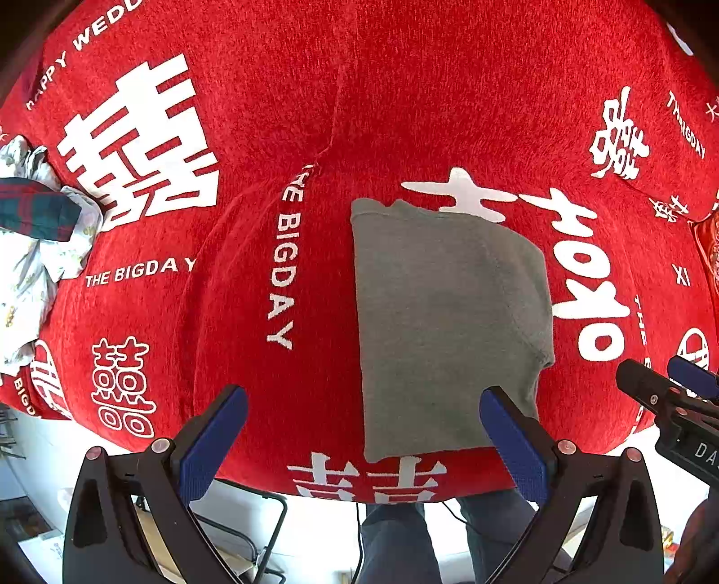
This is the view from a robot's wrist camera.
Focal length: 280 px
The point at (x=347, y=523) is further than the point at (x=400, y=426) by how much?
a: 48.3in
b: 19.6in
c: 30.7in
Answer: b: 19.6in
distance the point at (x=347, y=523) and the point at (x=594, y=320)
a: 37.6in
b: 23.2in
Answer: a: 37.6in
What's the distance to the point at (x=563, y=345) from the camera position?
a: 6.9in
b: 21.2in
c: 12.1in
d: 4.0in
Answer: c: 12.1in
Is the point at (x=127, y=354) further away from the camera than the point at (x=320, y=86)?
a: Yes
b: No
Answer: a: Yes
